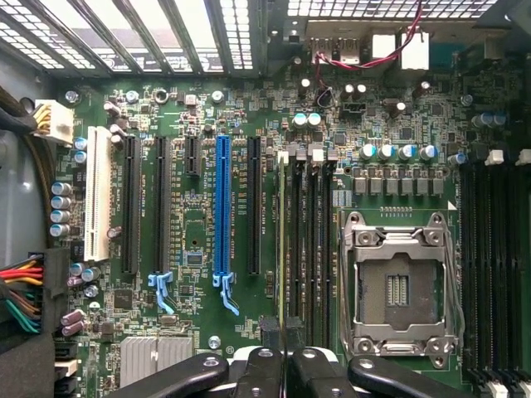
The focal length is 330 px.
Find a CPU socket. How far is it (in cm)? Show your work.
Position in the image: (398, 285)
Endpoints: (399, 354), (400, 226)
Apparent size = √((400 − 399)² + (354 − 226)²) = 128 px
True size ≈ 8.5 cm
Depth = focal length × true size / apparent size = 330 × 8.5 / 128 = 21.9 cm
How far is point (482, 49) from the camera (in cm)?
20.5
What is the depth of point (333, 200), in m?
0.222
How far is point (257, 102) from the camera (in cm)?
22.6
